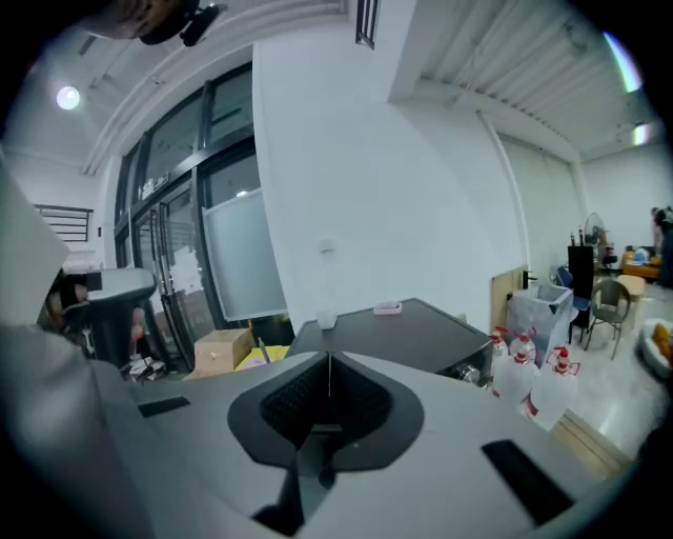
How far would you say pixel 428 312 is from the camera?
1.782 feet

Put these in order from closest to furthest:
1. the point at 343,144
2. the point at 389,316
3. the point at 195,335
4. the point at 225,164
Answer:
the point at 389,316, the point at 343,144, the point at 225,164, the point at 195,335

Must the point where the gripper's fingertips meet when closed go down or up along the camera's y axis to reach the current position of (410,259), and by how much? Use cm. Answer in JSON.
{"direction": "up", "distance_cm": 14.6}

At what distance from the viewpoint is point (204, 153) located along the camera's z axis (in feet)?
3.78

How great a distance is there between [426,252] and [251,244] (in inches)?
56.81

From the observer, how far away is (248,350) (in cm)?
113.8

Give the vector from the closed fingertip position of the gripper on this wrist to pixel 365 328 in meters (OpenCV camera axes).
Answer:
(0.126, 0.150, 0.449)

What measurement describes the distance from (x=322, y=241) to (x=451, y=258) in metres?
0.94

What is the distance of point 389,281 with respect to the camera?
1.04 metres

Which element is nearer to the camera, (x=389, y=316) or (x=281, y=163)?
(x=389, y=316)

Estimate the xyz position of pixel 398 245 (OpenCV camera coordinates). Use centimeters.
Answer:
(43.7, -18.3, 101.2)

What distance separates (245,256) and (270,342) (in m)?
0.91

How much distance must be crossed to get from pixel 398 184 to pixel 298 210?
70.9 cm

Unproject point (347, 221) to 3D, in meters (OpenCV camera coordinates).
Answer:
(0.097, -0.339, 1.014)

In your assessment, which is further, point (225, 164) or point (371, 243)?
point (225, 164)

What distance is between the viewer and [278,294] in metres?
1.40

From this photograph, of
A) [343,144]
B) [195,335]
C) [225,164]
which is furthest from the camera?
[195,335]

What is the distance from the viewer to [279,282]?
1.39m

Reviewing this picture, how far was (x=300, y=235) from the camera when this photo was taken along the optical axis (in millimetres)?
1038

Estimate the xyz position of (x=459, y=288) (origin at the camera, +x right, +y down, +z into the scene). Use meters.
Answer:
(0.955, 0.119, 1.016)

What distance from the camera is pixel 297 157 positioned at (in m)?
0.97

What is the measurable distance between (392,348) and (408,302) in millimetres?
364

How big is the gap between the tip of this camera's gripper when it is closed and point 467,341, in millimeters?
418

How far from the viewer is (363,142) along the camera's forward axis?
3.088 ft

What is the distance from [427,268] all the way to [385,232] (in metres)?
0.40

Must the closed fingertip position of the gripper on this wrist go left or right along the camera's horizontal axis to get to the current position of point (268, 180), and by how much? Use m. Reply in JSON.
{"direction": "left", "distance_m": 0.448}

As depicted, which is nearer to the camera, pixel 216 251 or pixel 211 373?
pixel 211 373
